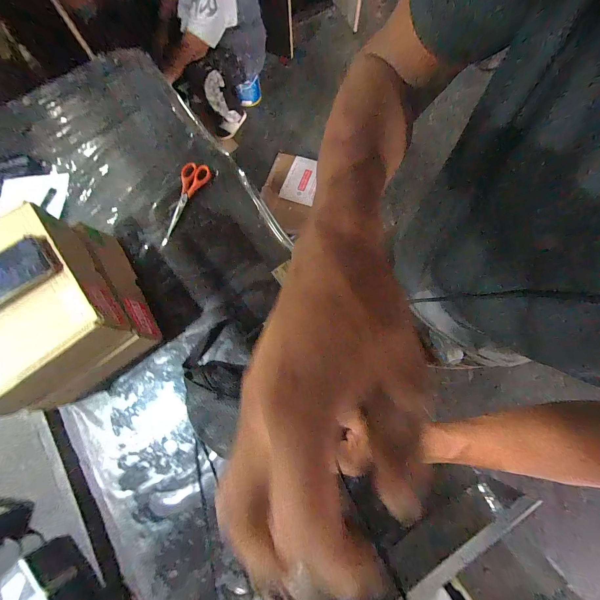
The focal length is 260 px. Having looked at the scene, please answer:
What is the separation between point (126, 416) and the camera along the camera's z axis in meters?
0.470

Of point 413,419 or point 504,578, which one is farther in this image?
point 504,578

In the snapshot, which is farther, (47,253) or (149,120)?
(149,120)

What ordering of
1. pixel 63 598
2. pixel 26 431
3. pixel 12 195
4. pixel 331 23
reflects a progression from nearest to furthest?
pixel 63 598, pixel 26 431, pixel 12 195, pixel 331 23

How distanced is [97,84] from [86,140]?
0.142 metres

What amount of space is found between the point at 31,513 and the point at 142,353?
293 mm

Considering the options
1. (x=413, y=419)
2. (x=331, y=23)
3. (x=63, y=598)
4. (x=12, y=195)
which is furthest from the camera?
(x=331, y=23)

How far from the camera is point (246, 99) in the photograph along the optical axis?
5.248 feet

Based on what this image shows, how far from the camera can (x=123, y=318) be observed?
426mm

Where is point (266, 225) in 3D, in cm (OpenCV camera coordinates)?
(-7.2, -15.9, 55.9)

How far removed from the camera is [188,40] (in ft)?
3.637

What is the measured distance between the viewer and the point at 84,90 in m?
0.651

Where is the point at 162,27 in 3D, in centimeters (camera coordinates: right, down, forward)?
(-61.7, -122.0, 116.8)

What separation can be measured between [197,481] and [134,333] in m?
0.267

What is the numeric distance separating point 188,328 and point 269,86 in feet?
6.059

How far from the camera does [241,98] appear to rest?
156.6 centimetres

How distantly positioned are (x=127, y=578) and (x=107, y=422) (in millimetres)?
233

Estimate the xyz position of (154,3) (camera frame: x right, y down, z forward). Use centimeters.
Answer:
(-59.7, -122.0, 107.0)

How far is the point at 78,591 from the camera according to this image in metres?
0.375

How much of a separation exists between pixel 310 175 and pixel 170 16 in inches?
34.72

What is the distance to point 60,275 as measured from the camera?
389 millimetres

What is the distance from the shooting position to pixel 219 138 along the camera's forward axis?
62.45 inches

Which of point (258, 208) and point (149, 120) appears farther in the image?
point (149, 120)
